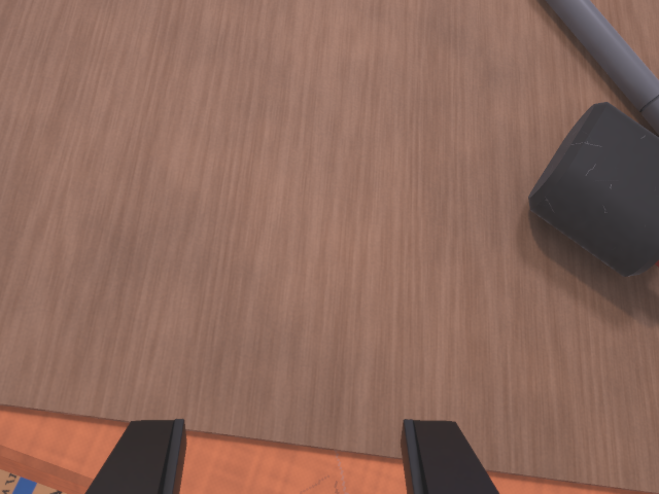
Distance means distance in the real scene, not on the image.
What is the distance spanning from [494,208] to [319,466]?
0.097m

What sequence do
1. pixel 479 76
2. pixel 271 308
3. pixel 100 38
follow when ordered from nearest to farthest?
pixel 271 308 → pixel 100 38 → pixel 479 76

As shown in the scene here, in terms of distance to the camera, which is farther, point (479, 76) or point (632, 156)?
point (479, 76)

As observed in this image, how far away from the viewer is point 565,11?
279 millimetres

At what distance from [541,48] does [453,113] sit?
0.161 ft

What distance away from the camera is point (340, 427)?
0.659 feet

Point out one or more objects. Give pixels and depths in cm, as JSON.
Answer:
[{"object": "charger", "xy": [625, 197], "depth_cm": 22.8}]

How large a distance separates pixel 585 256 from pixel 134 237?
0.136 m

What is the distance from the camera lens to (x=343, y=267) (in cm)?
22.1

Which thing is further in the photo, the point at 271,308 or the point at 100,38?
the point at 100,38

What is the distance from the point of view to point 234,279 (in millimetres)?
211

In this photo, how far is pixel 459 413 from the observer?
0.692ft

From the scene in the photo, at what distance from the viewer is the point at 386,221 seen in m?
0.231

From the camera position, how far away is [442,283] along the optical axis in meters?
0.227

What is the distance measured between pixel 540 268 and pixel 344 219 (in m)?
0.062

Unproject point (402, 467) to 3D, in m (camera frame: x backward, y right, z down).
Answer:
(-0.202, 0.019, 0.057)

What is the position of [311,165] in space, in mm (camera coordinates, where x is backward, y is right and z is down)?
(-233, -5, -24)

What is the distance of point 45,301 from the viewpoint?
0.195m
